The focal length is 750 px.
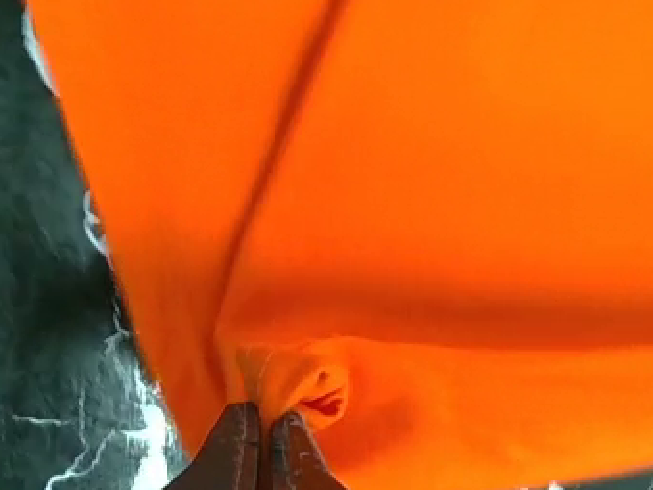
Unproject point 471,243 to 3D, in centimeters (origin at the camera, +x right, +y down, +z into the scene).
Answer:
(4.4, 0.0, 23.2)

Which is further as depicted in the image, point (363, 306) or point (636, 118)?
point (636, 118)

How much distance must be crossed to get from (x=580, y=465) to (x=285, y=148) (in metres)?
0.160

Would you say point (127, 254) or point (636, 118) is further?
point (636, 118)

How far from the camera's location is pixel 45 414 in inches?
8.12

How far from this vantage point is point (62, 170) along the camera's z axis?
0.200m

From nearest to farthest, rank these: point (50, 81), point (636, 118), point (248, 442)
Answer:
point (248, 442) < point (50, 81) < point (636, 118)

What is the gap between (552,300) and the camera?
244mm

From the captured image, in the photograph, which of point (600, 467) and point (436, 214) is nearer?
point (436, 214)

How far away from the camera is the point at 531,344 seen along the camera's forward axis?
0.795ft

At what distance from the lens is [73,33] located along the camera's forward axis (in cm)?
19.6

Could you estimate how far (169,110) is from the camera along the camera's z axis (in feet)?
0.673

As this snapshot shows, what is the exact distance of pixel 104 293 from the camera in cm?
20.9

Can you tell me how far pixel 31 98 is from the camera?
0.195 metres

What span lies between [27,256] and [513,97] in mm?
147

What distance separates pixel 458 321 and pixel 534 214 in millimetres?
41

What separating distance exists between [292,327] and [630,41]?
0.136 meters

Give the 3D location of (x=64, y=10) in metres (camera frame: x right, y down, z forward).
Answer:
(-0.067, -0.059, 0.194)

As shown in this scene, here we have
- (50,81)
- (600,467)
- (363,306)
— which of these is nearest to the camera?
(50,81)

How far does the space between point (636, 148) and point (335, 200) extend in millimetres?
102

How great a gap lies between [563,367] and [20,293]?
170 millimetres

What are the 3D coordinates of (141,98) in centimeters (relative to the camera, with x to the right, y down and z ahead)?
(-5.0, -3.9, 20.3)

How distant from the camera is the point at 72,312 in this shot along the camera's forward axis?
0.206 m
